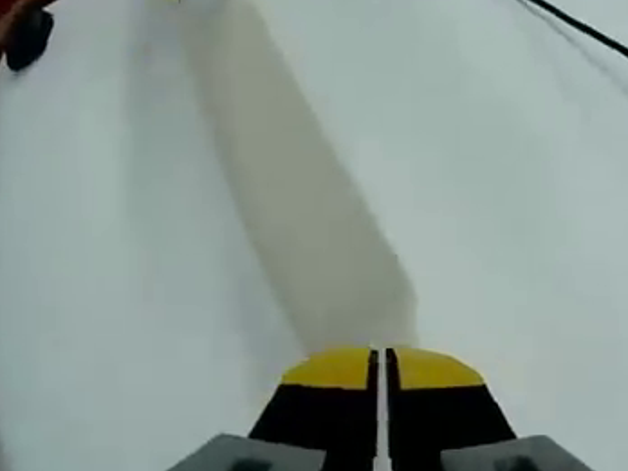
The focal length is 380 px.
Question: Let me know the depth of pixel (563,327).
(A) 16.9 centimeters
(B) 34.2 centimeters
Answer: A

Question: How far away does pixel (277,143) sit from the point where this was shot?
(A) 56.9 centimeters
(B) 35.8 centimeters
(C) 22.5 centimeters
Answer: C

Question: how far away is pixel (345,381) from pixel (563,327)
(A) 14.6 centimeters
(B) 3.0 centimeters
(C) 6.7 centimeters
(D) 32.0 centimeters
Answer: A

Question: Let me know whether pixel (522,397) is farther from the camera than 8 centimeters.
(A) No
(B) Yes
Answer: B

